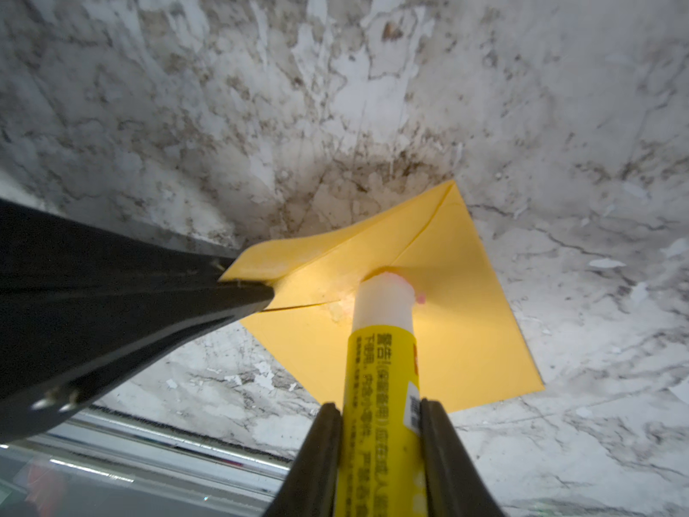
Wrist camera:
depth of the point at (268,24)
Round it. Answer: 8 centimeters
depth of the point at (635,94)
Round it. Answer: 7 centimeters
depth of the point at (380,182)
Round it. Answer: 10 centimeters
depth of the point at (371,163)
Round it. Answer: 10 centimeters
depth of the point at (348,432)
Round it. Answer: 7 centimeters
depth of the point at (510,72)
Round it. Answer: 8 centimeters
